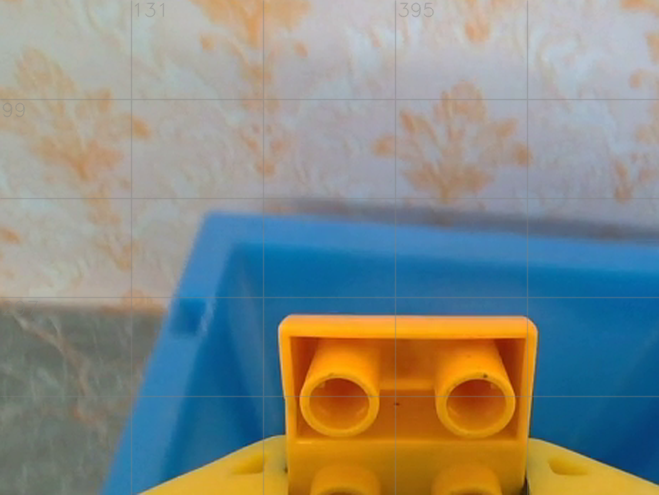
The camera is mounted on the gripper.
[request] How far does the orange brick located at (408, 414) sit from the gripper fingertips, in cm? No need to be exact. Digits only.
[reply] 3
